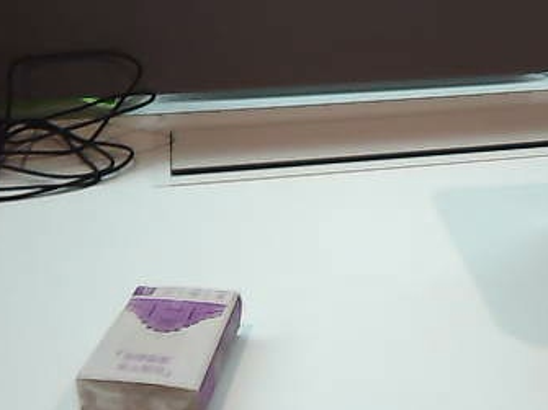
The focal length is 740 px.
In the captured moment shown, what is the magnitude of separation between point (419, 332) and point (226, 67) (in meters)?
0.37

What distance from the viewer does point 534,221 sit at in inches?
18.93

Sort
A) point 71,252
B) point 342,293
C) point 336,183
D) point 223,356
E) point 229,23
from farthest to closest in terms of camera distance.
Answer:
point 229,23, point 336,183, point 71,252, point 342,293, point 223,356

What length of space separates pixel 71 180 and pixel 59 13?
6.35 inches

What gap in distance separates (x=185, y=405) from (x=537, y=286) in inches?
8.44

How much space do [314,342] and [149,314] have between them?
0.273ft

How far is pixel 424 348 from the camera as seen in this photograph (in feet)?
1.20

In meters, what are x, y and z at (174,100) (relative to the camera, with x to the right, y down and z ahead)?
(-0.091, -0.096, 0.700)

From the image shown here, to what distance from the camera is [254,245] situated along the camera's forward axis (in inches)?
18.39

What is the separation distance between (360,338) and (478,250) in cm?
11.8

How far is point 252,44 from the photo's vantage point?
2.181 ft

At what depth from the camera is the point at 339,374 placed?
0.35 metres

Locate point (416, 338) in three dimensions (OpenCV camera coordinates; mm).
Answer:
(73, 69, 374)

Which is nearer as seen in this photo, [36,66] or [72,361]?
[72,361]

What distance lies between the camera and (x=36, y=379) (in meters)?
0.36

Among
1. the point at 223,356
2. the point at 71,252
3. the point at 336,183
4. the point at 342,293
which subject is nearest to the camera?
the point at 223,356

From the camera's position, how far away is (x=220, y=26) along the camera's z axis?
0.66 meters

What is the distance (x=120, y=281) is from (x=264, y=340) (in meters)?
0.10

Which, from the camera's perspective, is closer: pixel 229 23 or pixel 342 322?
pixel 342 322

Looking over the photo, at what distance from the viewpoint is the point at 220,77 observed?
677 millimetres

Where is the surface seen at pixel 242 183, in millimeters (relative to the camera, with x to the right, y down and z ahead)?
(-23, -16, 551)

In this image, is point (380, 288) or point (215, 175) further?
point (215, 175)

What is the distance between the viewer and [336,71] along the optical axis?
683 millimetres
